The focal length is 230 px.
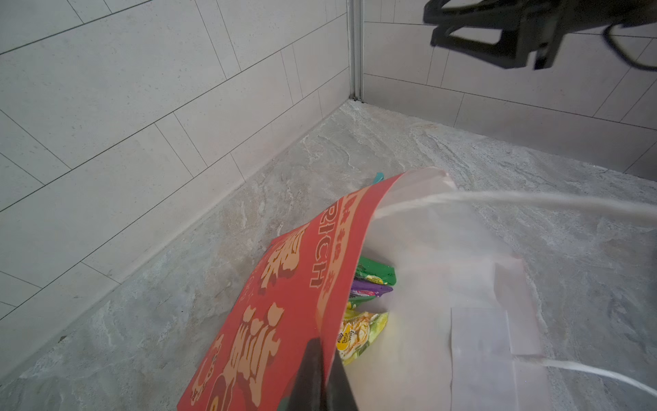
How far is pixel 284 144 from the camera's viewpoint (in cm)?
63.5

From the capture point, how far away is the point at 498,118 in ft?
1.93

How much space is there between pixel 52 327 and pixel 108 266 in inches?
4.52

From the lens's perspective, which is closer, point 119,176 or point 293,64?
point 119,176

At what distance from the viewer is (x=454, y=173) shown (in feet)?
1.54

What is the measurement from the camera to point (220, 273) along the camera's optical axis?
41.3 cm

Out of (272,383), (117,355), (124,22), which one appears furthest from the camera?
(117,355)

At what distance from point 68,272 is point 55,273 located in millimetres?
16

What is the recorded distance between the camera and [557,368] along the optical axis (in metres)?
0.27

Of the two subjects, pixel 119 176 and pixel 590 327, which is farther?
pixel 119 176

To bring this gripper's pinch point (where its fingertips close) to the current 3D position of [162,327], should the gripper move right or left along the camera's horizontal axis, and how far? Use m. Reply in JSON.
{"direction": "left", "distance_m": 0.256}

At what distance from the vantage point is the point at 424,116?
71.6cm

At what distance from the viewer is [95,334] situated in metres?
0.38

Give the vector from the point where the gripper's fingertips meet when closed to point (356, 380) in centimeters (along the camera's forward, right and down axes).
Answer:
(19.8, 4.5, 15.0)

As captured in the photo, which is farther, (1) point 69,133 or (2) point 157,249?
(2) point 157,249

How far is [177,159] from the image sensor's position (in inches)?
18.26

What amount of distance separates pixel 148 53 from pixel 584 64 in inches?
30.88

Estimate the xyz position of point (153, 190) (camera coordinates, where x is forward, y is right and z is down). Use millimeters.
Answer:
(460, -334, -42)

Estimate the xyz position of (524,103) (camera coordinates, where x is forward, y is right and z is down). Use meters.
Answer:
(0.535, 0.476, -0.239)

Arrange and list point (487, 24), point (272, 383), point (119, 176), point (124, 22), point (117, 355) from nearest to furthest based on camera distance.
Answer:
1. point (272, 383)
2. point (487, 24)
3. point (124, 22)
4. point (117, 355)
5. point (119, 176)

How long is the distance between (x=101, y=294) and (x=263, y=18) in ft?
1.92

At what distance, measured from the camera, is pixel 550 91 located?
1.620 feet

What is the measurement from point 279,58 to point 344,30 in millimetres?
224

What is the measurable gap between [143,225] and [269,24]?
465 millimetres

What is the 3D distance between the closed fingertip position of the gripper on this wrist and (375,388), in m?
0.26

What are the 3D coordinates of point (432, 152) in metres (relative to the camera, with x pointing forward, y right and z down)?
(0.512, 0.249, -0.126)

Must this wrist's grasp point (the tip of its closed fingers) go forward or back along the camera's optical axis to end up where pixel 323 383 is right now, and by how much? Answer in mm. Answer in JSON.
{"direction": "back", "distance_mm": 26}
